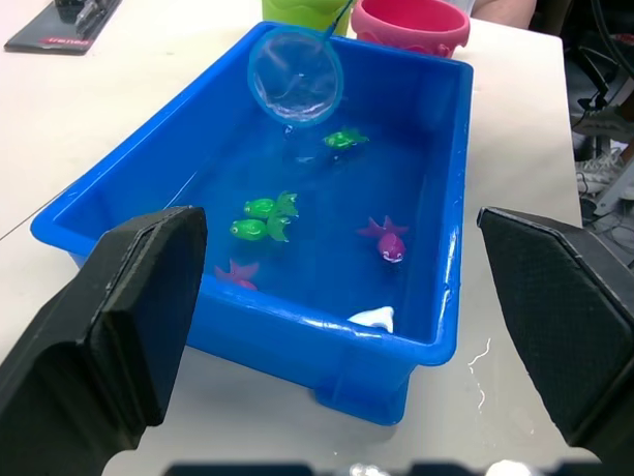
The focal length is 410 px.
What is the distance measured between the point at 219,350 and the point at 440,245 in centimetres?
12.2

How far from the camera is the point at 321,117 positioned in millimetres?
298

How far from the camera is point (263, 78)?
0.981 ft

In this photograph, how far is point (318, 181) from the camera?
303mm

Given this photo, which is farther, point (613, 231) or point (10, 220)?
point (613, 231)

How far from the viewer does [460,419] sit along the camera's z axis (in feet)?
0.69

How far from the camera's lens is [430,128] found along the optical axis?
34.7 cm

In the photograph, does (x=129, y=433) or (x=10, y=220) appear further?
(x=10, y=220)

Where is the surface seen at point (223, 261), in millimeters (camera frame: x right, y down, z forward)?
(-56, 14, 243)

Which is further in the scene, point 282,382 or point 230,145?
point 230,145

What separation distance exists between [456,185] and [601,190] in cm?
130.3

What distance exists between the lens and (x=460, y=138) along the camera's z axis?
0.814 ft

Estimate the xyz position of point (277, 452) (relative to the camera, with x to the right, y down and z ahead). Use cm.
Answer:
(-1.9, 10.3, 19.2)

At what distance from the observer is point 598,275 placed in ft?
0.20

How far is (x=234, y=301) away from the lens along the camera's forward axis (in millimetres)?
155

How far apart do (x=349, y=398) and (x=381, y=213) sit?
0.13 meters

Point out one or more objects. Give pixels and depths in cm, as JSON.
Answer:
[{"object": "lime green bucket", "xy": [306, 5], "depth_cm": 36.6}]

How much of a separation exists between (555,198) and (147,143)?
333mm
